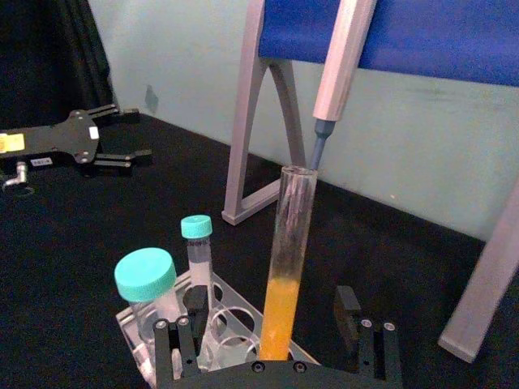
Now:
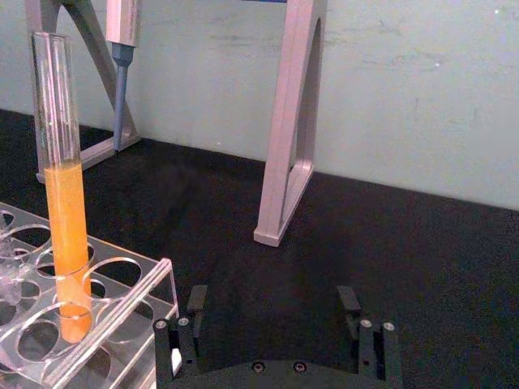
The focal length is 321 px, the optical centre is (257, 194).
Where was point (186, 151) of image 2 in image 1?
[356, 199]
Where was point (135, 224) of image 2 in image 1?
[307, 289]
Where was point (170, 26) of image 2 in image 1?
[362, 74]
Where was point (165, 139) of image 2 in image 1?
[334, 181]
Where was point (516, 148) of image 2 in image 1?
out of view
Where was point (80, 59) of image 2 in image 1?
[265, 97]
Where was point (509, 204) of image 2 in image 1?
out of view
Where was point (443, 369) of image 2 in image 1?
out of view
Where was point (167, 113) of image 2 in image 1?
[341, 157]
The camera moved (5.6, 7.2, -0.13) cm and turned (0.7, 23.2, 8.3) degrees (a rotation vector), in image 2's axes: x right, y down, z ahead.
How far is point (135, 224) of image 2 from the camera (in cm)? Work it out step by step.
Match in image 1: (307, 289)
Lens distortion: small
With the camera's turn undone = (307, 289) rotated by (-0.7, -23.2, -8.3) degrees = (189, 296)
Shift in y = 296 − 224 = 72 px
Pixels from centre = 296 − 194 = 102 px
Depth = (focal length × move down − pixels from centre × move ahead) ÷ shift = (321 × 7.2 − 102 × (-0.13)) ÷ 72 = (2311.2 − (-13.26)) ÷ 72 = 2324.46 ÷ 72 = 32.3 cm
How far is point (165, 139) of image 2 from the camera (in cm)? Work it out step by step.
Match in image 1: (334, 181)
Lens distortion: small
With the camera's turn undone = (334, 181) rotated by (-0.7, -23.2, -8.3) degrees = (200, 184)
Shift in y = 184 − 139 = 45 px
Pixels from centre = 184 − 194 = -10 px
Depth = (focal length × move down − pixels from centre × move ahead) ÷ shift = (321 × 7.2 − (-10) × (-0.13)) ÷ 45 = (2311.2 − 1.3) ÷ 45 = 2309.9 ÷ 45 = 51.3 cm
